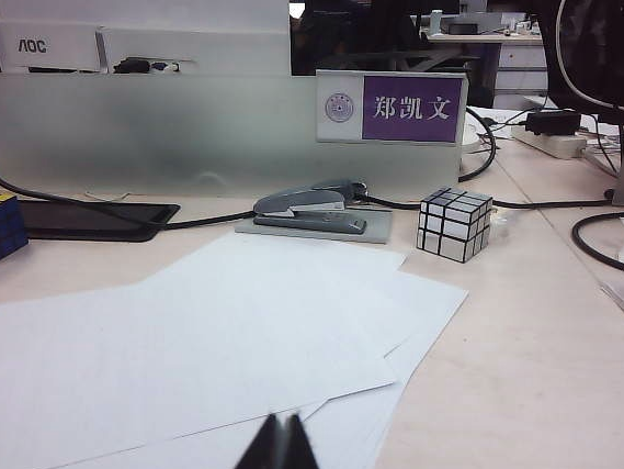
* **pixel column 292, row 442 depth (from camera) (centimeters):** 30.9
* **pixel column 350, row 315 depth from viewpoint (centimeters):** 43.2
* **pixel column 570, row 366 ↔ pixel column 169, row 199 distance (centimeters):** 53.7
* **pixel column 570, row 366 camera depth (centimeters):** 36.8
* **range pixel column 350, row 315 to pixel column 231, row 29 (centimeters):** 50.9
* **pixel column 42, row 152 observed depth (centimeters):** 70.8
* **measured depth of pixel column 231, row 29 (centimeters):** 74.2
